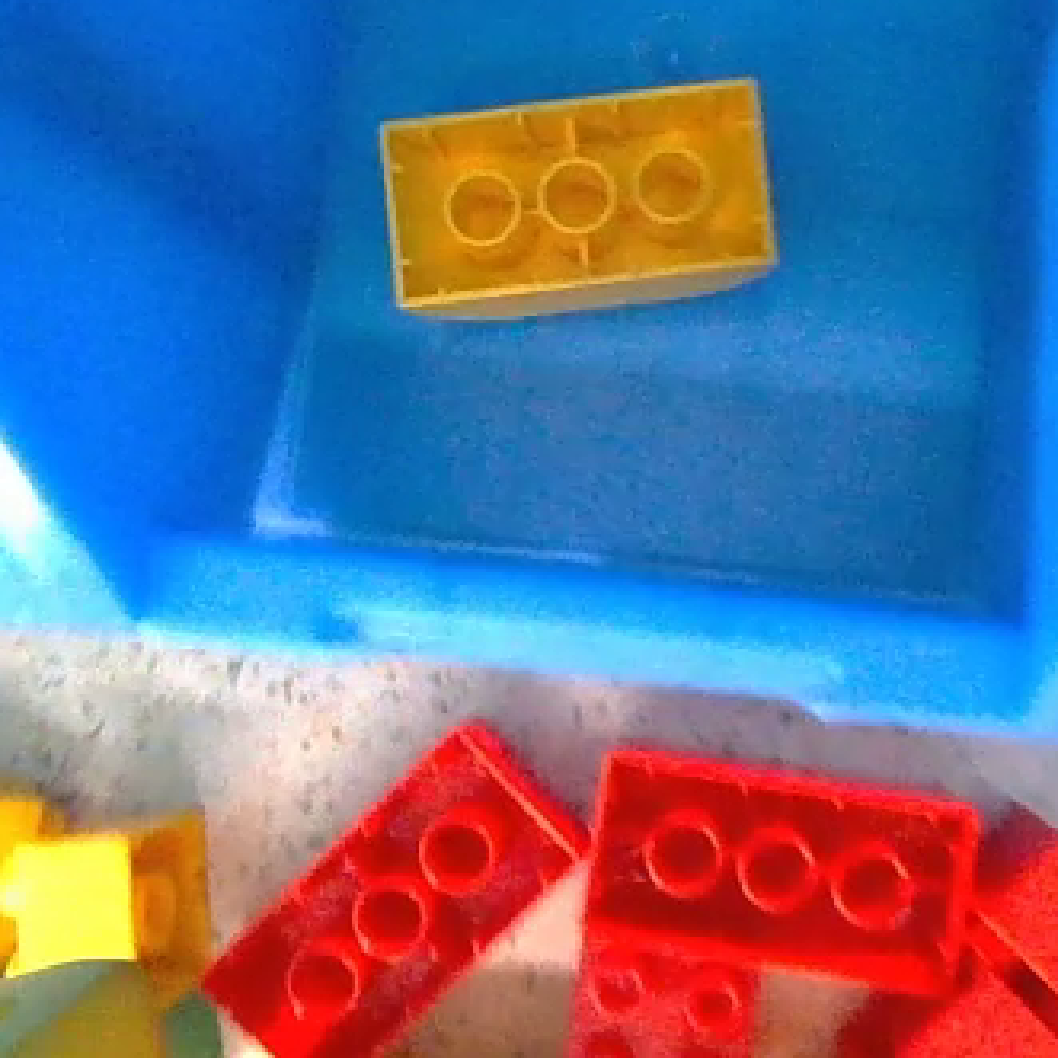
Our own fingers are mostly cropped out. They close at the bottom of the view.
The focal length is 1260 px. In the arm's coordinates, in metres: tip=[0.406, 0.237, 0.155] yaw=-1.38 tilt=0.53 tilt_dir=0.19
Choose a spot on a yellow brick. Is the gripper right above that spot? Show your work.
Yellow brick: at (119, 896)
Going straight down, the gripper lands at: (715, 810)
Gap right in the image ≈ -0.098 m
Gap up in the image ≈ -0.012 m
Image right, in the arm's axes = (cos(yaw), sin(yaw)) = (cos(-1.38), sin(-1.38)) = (0.190, -0.982)
Image up, in the arm's axes = (-sin(yaw), cos(yaw)) = (0.982, 0.190)
Move = gap right · image right + gap up · image up = -0.098 · (0.190, -0.982) + (-0.012) · (0.982, 0.190) = (-0.030, 0.094) m
Goal = tip + move = (0.406, 0.237) + (-0.030, 0.094) = (0.376, 0.331) m
Length of the move = √((-0.030)² + 0.094²) = 0.099 m
Lined up (within 0.02 m)? 0.099 ≥ 0.02, so no
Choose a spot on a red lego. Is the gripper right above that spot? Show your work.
Red lego: at (468, 842)
Going straight down, the gripper lands at: (715, 810)
Gap right in the image ≈ -0.043 m
Gap up in the image ≈ -0.005 m
Image right, in the arm's axes = (cos(yaw), sin(yaw)) = (cos(-1.38), sin(-1.38)) = (0.190, -0.982)
Image up, in the arm's axes = (-sin(yaw), cos(yaw)) = (0.982, 0.190)
Move = gap right · image right + gap up · image up = -0.043 · (0.190, -0.982) + (-0.005) · (0.982, 0.190) = (-0.013, 0.041) m
Goal = tip + move = (0.406, 0.237) + (-0.013, 0.041) = (0.393, 0.278) m
Length of the move = √((-0.013)² + 0.041²) = 0.043 m
Lined up (within 0.02 m)? 0.043 ≥ 0.02, so no
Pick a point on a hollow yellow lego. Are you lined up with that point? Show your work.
Hollow yellow lego: at (615, 196)
Going straight down, the gripper lands at: (715, 810)
Gap right in the image ≈ -0.016 m
Gap up in the image ≈ 0.103 m
Image right, in the arm's axes = (cos(yaw), sin(yaw)) = (cos(-1.38), sin(-1.38)) = (0.190, -0.982)
Image up, in the arm's axes = (-sin(yaw), cos(yaw)) = (0.982, 0.190)
Move = gap right · image right + gap up · image up = -0.016 · (0.190, -0.982) + 0.103 · (0.982, 0.190) = (0.098, 0.035) m
Goal = tip + move = (0.406, 0.237) + (0.098, 0.035) = (0.504, 0.272) m
Length of the move = √(0.098² + 0.035²) = 0.104 m
Lined up (within 0.02 m)? 0.104 ≥ 0.02, so no
